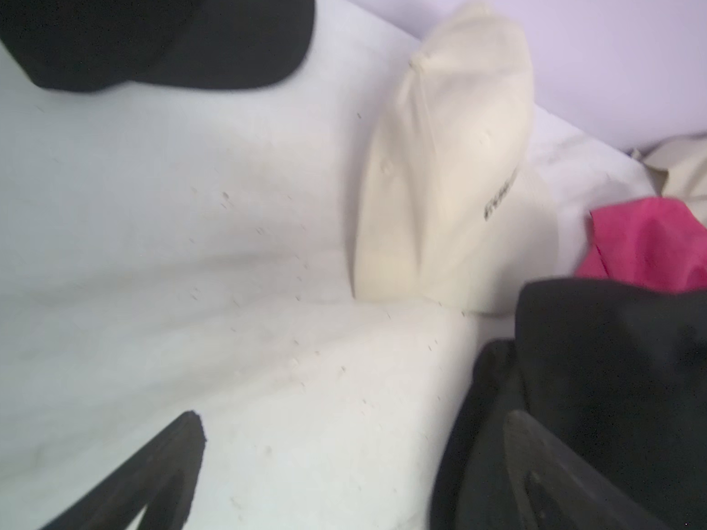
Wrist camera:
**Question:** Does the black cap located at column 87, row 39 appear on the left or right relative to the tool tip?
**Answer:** Left

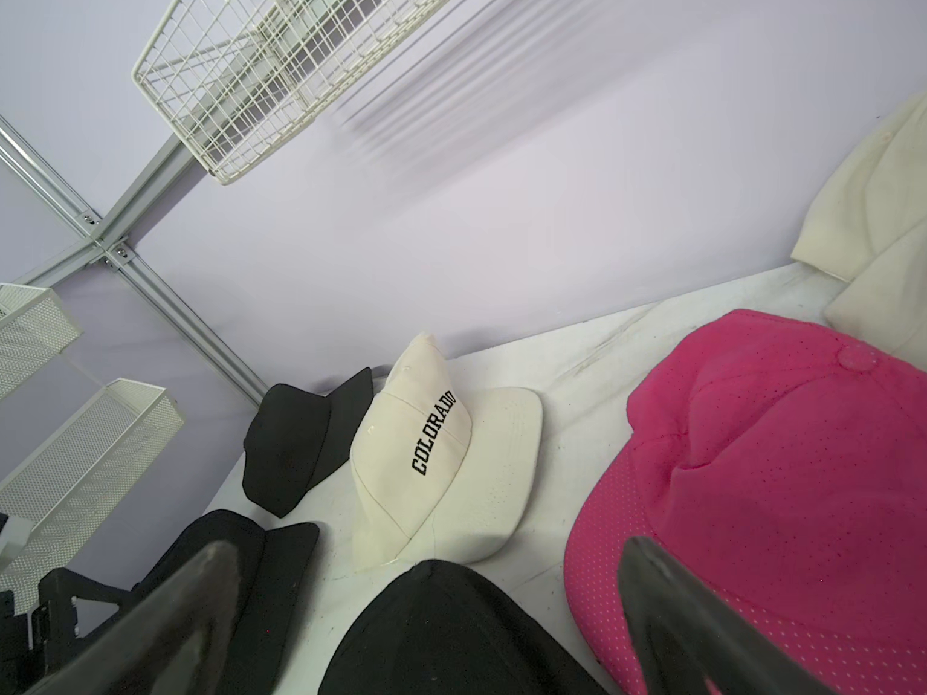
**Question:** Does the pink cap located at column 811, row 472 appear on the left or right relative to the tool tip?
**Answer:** Right

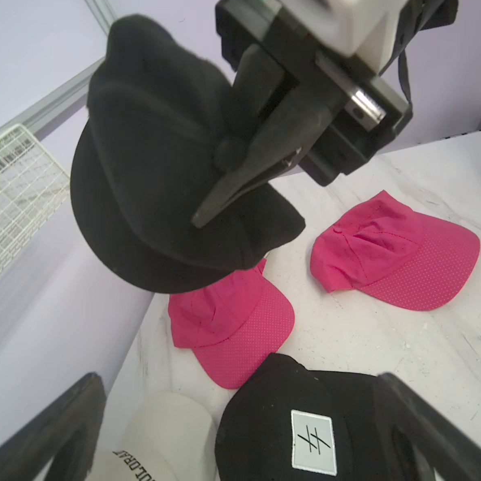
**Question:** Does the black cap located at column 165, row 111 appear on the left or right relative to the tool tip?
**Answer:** Left

